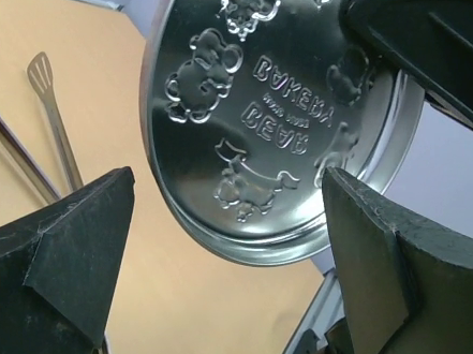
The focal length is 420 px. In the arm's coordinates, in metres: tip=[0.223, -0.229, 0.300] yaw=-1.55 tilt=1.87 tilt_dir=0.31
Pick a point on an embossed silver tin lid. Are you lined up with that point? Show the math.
Embossed silver tin lid: at (261, 97)
Spot straight below the gripper: (219, 183)
Offset right in the picture ~ -0.006 m, ignoring height (the point only appears right of the landing spot because of the viewpoint)
Offset up in the picture ~ 0.020 m
Picture right, in the arm's axes = (cos(yaw), sin(yaw)) = (cos(-1.55), sin(-1.55)) = (0.021, -1.000)
Picture up, in the arm's axes = (-sin(yaw), cos(yaw)) = (1.000, 0.021)
Move = offset right * picture right + offset up * picture up = -0.006 * (0.021, -1.000) + 0.020 * (1.000, 0.021) = (0.020, 0.006) m
Goal = tip + move = (0.223, -0.229) + (0.020, 0.006) = (0.243, -0.223) m
Length of the move = sqrt(0.020**2 + 0.006**2) = 0.021 m
Lined up (within 0.02 m)? 0.021 >= 0.02, so no
